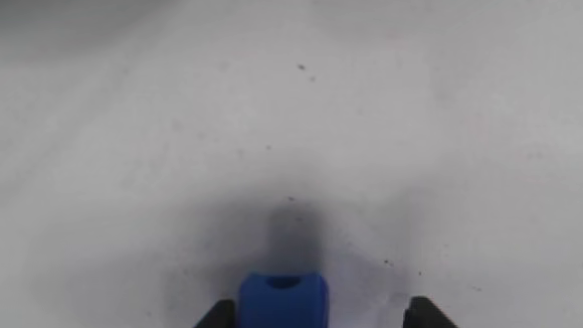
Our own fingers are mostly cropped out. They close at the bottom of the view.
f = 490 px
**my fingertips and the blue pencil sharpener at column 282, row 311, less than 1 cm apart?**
no

